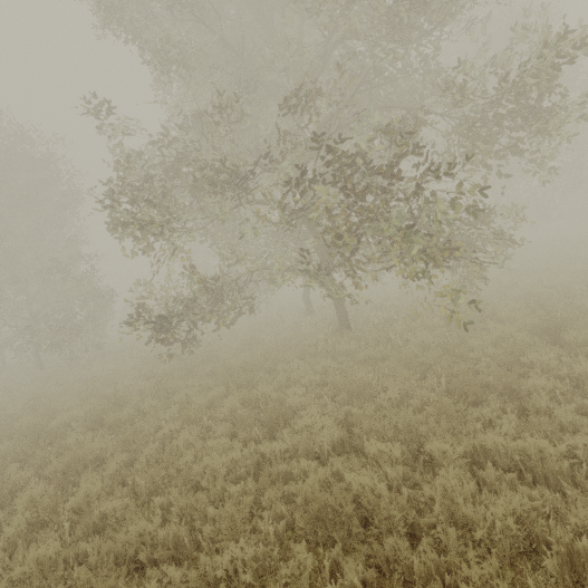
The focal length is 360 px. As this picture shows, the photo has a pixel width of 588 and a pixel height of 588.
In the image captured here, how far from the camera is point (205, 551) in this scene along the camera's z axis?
465 centimetres

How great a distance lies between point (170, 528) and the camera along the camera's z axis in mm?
4581

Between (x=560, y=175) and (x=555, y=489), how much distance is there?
26.7m

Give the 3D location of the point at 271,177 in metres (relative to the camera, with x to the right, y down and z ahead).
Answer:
(-0.54, -2.69, 8.15)

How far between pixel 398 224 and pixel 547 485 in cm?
443

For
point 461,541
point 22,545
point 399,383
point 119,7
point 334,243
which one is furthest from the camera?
point 119,7

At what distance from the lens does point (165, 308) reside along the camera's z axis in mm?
10903

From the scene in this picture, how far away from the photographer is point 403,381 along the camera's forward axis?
719cm

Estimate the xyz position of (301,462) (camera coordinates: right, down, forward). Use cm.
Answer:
(9, 259, 562)

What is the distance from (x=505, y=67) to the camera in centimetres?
939

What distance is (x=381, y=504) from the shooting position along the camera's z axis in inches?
164

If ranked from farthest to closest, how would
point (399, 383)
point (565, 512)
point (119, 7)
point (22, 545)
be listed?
point (119, 7) → point (399, 383) → point (22, 545) → point (565, 512)

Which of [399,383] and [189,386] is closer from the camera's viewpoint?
[399,383]

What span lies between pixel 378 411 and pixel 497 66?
9844mm

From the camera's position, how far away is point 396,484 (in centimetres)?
490

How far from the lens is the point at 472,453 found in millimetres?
5447

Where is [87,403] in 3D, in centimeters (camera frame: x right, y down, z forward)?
(-658, 347, 1100)

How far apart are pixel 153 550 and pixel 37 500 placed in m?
2.80

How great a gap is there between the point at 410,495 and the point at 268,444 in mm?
2309

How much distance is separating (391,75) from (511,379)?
8.91 m

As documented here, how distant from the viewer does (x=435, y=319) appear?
11467mm

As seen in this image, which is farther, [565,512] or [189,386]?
[189,386]

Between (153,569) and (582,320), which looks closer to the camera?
(153,569)
